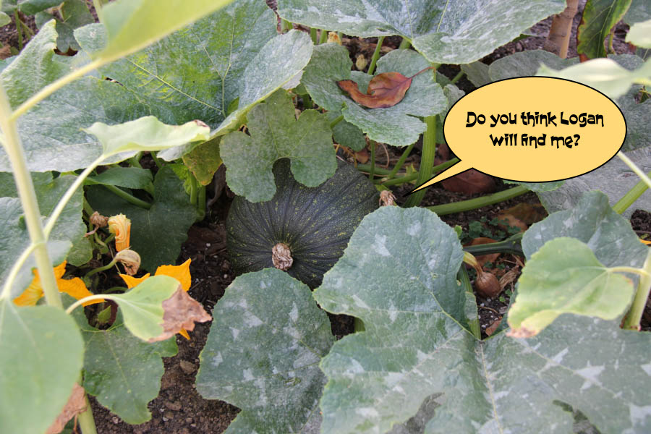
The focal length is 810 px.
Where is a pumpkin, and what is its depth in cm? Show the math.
Location: (299, 223)
Edges: (228, 254), (376, 190)
Span in the image = sqrt((376 - 228)**2 + (254 - 190)**2) = 161 px
True span ~ 25.1 cm
Depth = focal length * true span / span in the image = 810 * 25.1 / 161 = 126.3 cm
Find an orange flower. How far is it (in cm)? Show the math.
Location: (61, 284)
Edges: (14, 299), (103, 299)
Span in the image = 103 - 14 = 89 px
True span ~ 11.7 cm
Depth = focal length * true span / span in the image = 810 * 11.7 / 89 = 106.5 cm
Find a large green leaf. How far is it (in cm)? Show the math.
Location: (375, 118)
Edges: (306, 71), (443, 110)
Span in the image = sqrt((443 - 306)**2 + (110 - 71)**2) = 142 px
True span ~ 20.5 cm
Depth = focal length * true span / span in the image = 810 * 20.5 / 142 = 116.9 cm
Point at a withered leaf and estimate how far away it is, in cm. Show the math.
Location: (380, 90)
Edges: (342, 90), (432, 68)
Span in the image = sqrt((432 - 342)**2 + (90 - 68)**2) = 93 px
True span ~ 13.8 cm
Depth = focal length * true span / span in the image = 810 * 13.8 / 93 = 120.2 cm
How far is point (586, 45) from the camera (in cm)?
136.1
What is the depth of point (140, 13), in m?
0.723
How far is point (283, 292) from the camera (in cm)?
110.7
